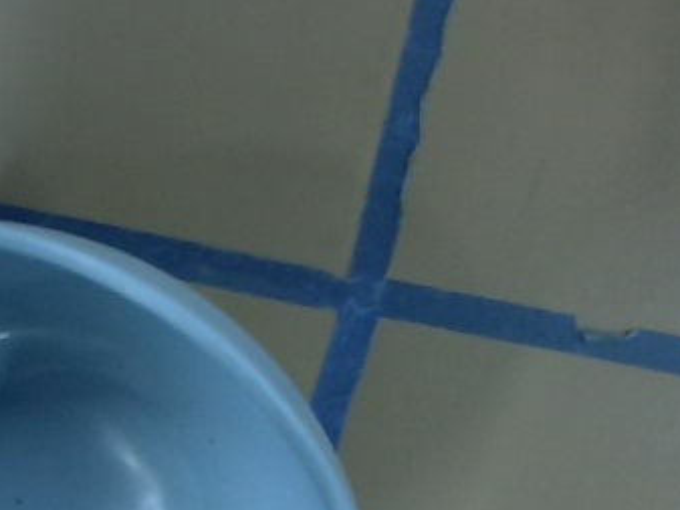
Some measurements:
Q: the spot at (190, 325) or the spot at (455, 91) nearer to camera
A: The spot at (190, 325).
Q: Is the spot at (39, 337) farther from the camera than the spot at (648, 134), or is it the other way around?
A: The spot at (648, 134).
Q: Depth reading at the spot at (116, 283)?
A: 172 mm.
Q: If I'm looking through this camera, how far away is the spot at (539, 404)?
A: 242 mm.
